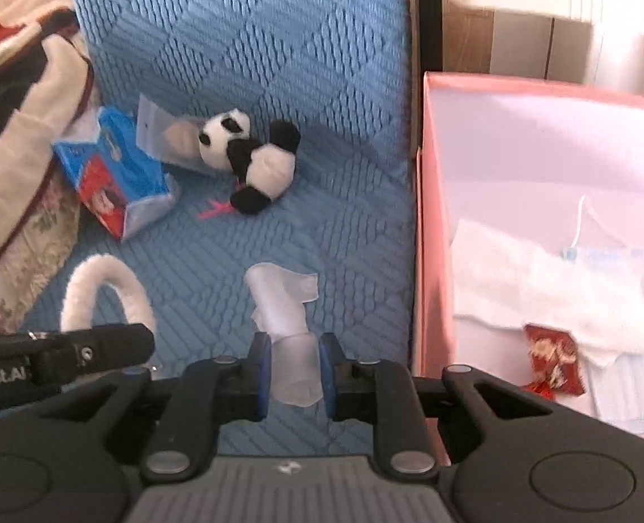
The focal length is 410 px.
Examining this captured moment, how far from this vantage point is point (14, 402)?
0.270ft

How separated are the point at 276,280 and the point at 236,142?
0.259 m

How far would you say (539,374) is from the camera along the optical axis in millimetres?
239

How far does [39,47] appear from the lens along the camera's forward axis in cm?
37.2

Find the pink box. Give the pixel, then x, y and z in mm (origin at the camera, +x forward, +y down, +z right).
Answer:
[566,131], at (341, -123, 242)

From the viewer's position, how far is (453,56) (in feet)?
2.496

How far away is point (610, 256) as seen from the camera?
317 millimetres

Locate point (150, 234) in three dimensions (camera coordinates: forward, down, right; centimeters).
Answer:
(40.6, -2.7, -17.9)

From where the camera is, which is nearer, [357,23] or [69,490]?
[69,490]

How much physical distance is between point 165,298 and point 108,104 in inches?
10.06

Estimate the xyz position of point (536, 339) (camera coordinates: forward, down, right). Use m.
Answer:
(0.248, 0.053, 0.144)

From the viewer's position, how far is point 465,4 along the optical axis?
0.982ft

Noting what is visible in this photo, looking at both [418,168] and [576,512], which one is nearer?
[576,512]

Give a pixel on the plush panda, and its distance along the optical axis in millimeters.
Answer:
[254,156], 391 millimeters

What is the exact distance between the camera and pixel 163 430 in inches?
2.49

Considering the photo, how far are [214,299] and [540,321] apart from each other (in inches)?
10.46

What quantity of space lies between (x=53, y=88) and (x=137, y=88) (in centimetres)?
10.1

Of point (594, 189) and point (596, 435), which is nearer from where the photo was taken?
point (596, 435)

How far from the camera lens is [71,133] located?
0.371 meters
